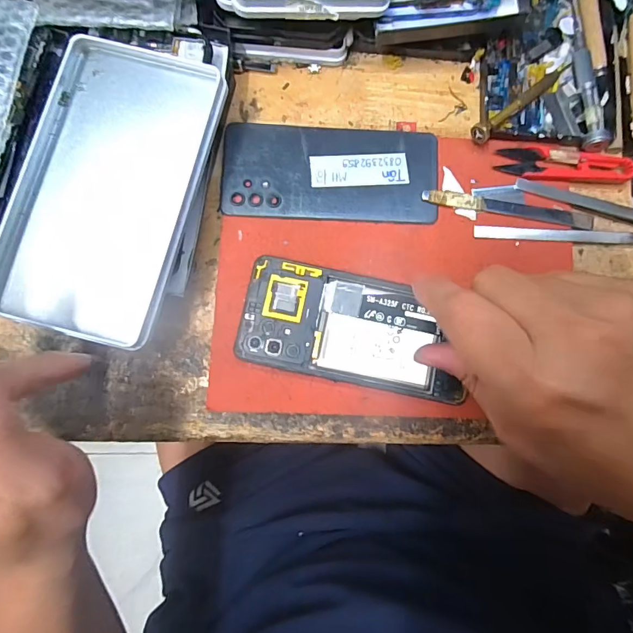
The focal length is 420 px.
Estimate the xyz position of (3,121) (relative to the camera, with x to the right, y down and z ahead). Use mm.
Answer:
(-192, -120, 261)

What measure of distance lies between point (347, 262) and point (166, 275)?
0.394 feet

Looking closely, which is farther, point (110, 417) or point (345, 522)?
point (345, 522)

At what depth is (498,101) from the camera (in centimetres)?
30.3

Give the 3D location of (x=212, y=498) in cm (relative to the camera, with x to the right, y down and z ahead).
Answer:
(-10.4, 18.2, 44.8)

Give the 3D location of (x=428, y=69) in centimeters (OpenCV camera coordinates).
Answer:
(8.7, -19.3, 31.4)

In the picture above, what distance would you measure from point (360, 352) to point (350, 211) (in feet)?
0.331

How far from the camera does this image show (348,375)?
0.934 feet

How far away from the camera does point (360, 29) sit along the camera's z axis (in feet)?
0.988

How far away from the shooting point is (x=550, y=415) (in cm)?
15.2

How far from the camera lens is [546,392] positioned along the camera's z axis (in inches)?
5.93

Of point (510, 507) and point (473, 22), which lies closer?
point (473, 22)

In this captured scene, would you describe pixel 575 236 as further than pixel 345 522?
No

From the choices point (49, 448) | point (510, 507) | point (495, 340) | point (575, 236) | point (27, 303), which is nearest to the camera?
point (495, 340)

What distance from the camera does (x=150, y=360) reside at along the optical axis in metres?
0.297

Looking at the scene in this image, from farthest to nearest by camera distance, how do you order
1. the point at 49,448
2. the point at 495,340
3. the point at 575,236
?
1. the point at 575,236
2. the point at 49,448
3. the point at 495,340

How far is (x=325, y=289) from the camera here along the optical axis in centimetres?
28.8

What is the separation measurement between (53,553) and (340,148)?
0.949 feet

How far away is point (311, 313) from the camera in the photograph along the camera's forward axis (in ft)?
0.944

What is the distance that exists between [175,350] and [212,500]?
0.720 feet

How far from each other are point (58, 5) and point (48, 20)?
1.1 centimetres

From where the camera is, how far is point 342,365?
28.4cm

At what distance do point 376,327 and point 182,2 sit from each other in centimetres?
25.4
